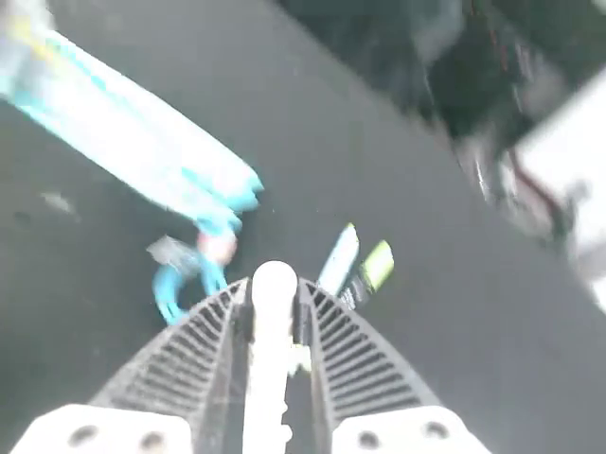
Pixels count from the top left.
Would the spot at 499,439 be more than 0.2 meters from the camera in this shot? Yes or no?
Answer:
yes
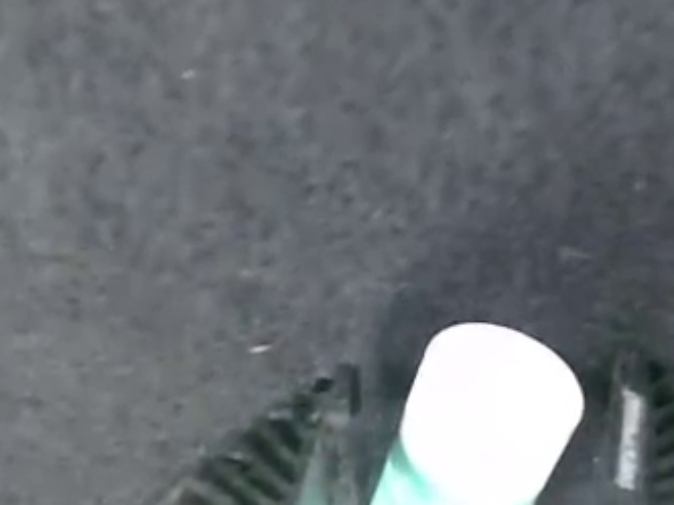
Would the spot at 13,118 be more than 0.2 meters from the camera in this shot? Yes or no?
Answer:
no
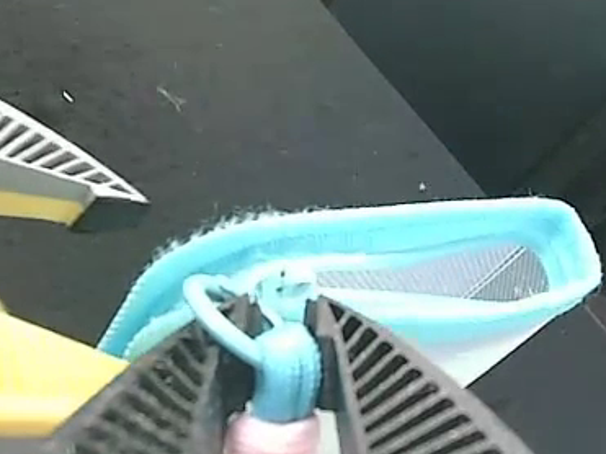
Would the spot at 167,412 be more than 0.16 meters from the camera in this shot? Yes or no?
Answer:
no
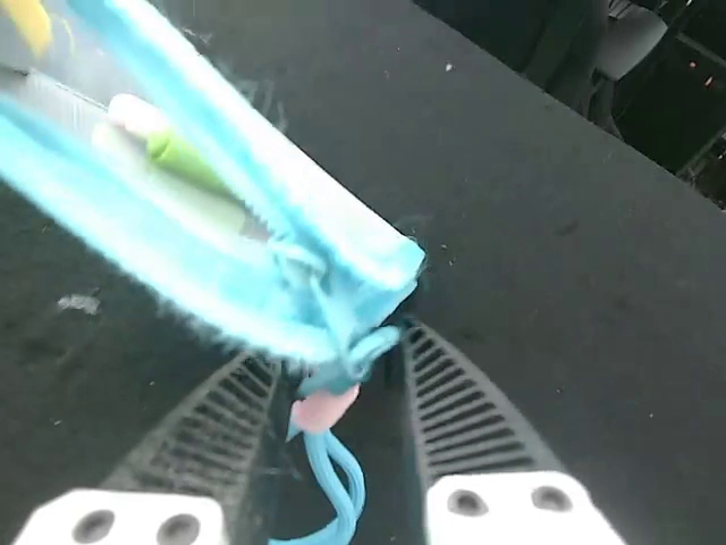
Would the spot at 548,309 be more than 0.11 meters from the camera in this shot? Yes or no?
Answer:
yes
